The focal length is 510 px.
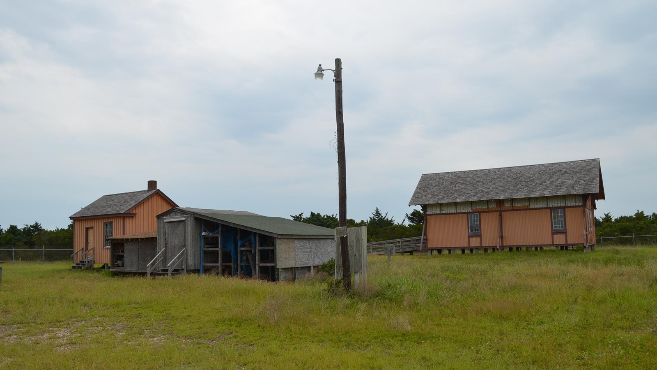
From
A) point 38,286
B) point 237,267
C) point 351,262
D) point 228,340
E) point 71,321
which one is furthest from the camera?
point 237,267

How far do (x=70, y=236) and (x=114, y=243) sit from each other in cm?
2437

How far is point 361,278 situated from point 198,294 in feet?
16.5

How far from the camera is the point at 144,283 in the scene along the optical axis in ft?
63.5

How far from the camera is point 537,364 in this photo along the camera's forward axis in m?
7.79

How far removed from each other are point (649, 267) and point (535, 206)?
16310mm

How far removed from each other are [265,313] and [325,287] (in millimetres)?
4952

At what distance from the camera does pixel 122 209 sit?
3212cm

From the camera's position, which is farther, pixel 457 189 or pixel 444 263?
pixel 457 189

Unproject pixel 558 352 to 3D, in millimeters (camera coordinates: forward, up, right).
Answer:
(8258, -2719, 3734)

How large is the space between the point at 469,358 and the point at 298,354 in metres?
2.78

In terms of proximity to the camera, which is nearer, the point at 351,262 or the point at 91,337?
the point at 91,337

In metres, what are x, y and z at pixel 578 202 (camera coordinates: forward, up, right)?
(32.34, -1.08, 15.93)

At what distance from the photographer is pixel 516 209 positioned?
3425 cm

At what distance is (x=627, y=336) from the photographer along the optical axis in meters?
8.77

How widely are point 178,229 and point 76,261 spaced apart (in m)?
13.7

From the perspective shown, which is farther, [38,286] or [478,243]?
[478,243]

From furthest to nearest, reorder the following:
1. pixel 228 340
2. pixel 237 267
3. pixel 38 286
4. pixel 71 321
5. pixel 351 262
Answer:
pixel 237 267 → pixel 38 286 → pixel 351 262 → pixel 71 321 → pixel 228 340

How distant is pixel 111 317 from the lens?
40.6ft

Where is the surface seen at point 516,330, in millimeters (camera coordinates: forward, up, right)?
(10008, -2867, 3708)

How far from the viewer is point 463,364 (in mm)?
7801

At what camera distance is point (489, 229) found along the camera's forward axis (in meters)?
35.0

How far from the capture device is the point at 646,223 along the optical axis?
4422 cm
